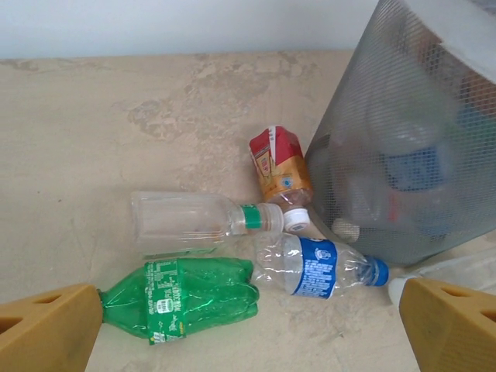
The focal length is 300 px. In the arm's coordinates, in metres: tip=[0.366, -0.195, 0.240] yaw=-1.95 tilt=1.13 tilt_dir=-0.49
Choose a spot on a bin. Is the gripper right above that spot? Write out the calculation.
Bin: pixel (372, 116)
Spot straight below the gripper: below the image
Gap right in the image ≈ 0.127 m
Gap up in the image ≈ 0.182 m
Image right, in the arm's axes = (cos(yaw), sin(yaw)) = (cos(-1.95), sin(-1.95)) = (-0.370, -0.929)
Image up, in the arm's axes = (-sin(yaw), cos(yaw)) = (0.929, -0.370)
Move = gap right × image right + gap up × image up = 0.127 × (-0.370, -0.929) + 0.182 × (0.929, -0.370) = (0.122, -0.185) m
Goal = tip + move = (0.366, -0.195) + (0.122, -0.185) = (0.488, -0.380) m
Length of the move = √(0.122² + (-0.185)²) = 0.222 m
Lined up (within 0.02 m)? 0.222 ≥ 0.02, so no
